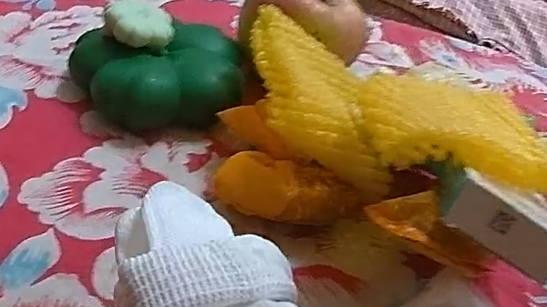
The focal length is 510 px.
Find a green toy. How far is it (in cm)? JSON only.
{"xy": [191, 80], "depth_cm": 24.7}
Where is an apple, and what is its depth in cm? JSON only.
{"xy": [320, 5], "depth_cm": 25.7}
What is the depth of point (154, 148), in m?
0.243
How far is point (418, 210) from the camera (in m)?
0.176
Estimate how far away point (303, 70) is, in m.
0.217
